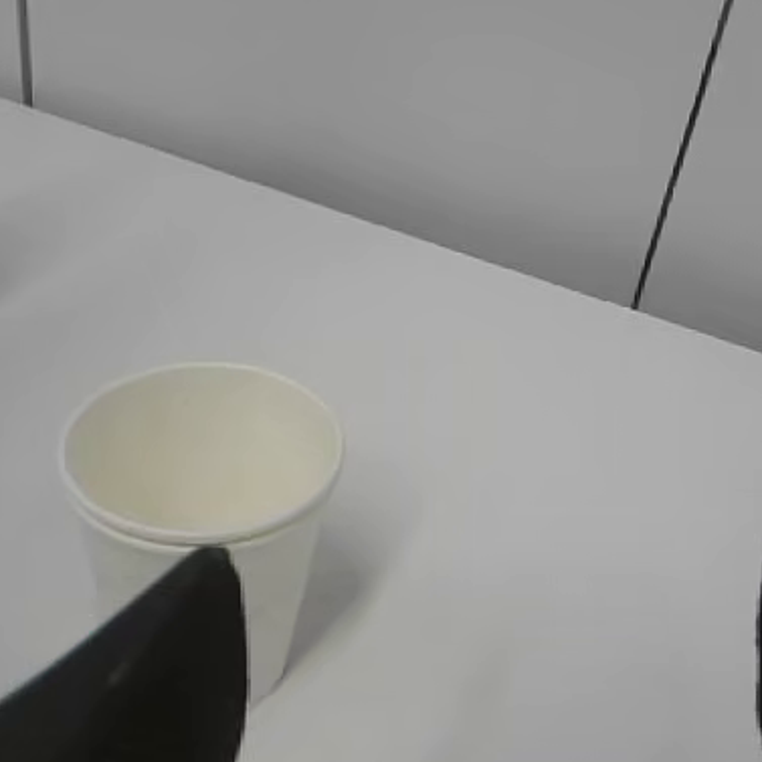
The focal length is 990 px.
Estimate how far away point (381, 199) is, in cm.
61.1
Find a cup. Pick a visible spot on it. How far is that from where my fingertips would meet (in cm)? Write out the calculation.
Where the fingertips would meet: pixel (504, 607), depth ~ 12.1 cm
Cup: pixel (201, 498), depth ~ 30.1 cm
Forward = object depth - fingertip depth = 30.1 - 12.1 = 18.0 cm
Right of the fingertips ~ -9.3 cm
Down from the fingertips ~ 0.4 cm
Straight-line distance = sqrt(forward**2 + right**2 + down**2) = sqrt(18.0**2 + (-9.3)**2 + 0.4**2) = 20.3 cm
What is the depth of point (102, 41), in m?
0.61
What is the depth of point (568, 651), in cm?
34.5
